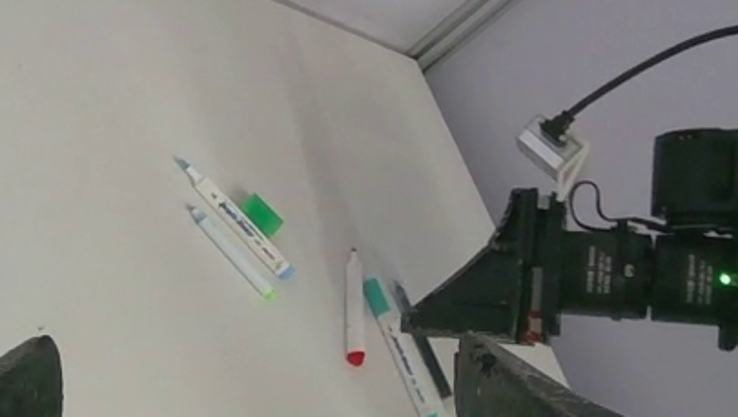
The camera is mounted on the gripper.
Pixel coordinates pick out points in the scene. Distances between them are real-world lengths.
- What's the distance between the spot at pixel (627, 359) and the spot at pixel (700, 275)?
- Around 14.1 inches.
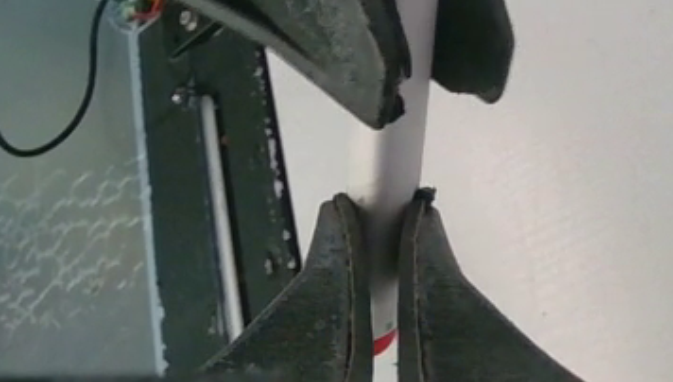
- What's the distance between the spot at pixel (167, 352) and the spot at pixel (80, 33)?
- Around 12.0 inches.
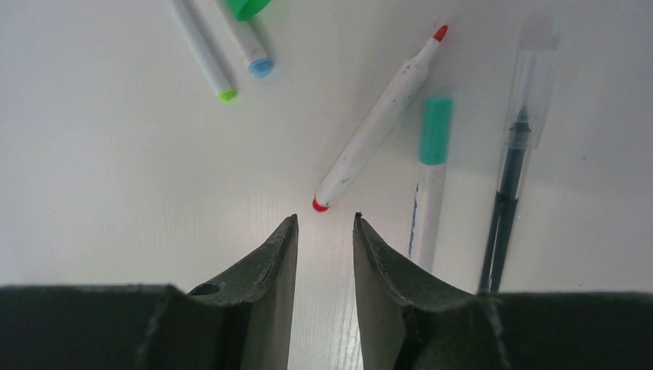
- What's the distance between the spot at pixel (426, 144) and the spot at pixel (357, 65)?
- Around 2.0 inches.
